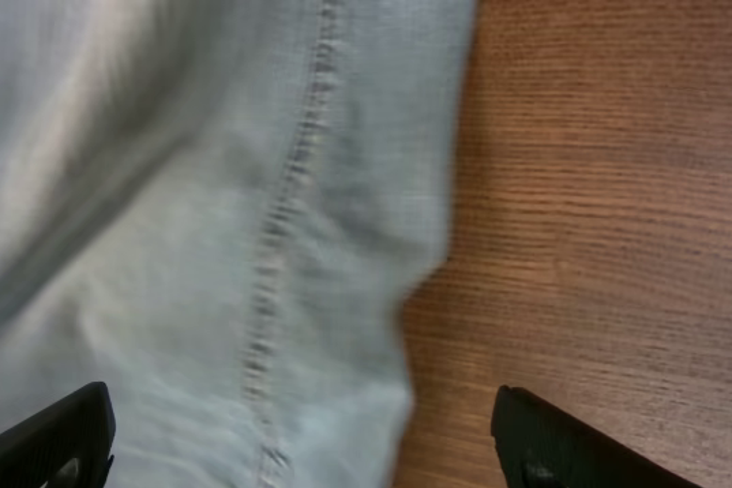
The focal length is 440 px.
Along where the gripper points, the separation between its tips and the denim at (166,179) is 114 mm.
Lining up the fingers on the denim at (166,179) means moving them 64 mm left and 17 mm up.
